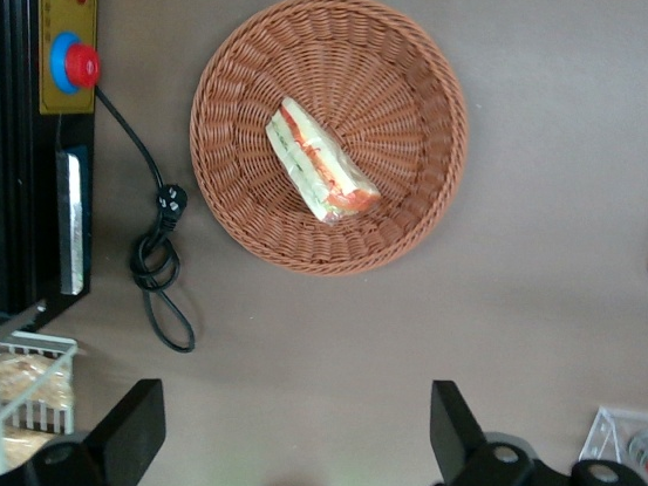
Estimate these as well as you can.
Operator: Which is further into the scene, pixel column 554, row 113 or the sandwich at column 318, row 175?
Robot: The more distant is pixel column 554, row 113.
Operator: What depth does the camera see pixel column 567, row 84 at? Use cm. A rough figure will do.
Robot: About 50 centimetres.
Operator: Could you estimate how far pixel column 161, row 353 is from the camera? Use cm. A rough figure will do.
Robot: Looks like 63 centimetres.
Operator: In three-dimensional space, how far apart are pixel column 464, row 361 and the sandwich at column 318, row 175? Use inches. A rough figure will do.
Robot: My estimate is 14 inches.
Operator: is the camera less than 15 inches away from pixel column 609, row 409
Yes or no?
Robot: No.
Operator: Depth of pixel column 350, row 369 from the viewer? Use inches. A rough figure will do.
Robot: Maybe 25 inches.
